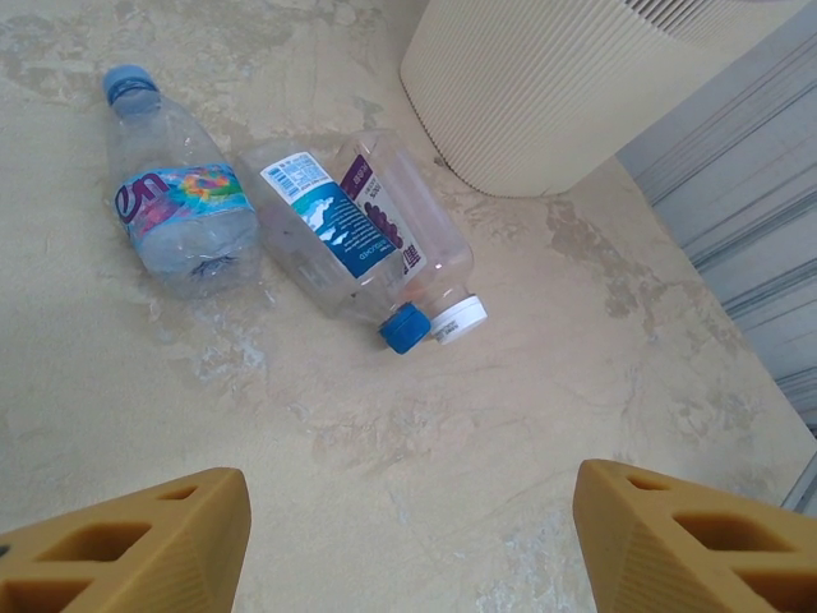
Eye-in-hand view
If every pixel's x is replaced by image width minus x, does the barcode bottle at (319, 236) then sit to the right or left of the rainbow-label bottle at (179, 211)?
left

Suppose the bin at (536, 102) moved straight down the image without any sideways drift. Would it end up in the left half of the frame?
no

Does moving the rainbow-label bottle at (179, 211) leftward, as the camera sees it, eat into the gap between it and the white-capped bottle at (415, 249)?
no

Seen from the camera, would moving rightward make the gripper's sideways miss of the barcode bottle at (319, 236) worse?
yes

